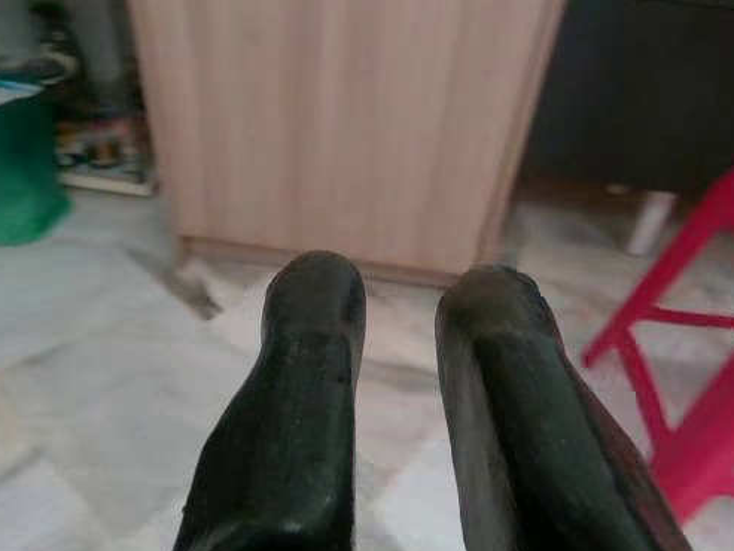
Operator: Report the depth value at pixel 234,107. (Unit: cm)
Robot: 93.7
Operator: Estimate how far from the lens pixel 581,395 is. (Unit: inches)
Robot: 2.7
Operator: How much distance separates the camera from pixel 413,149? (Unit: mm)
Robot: 952
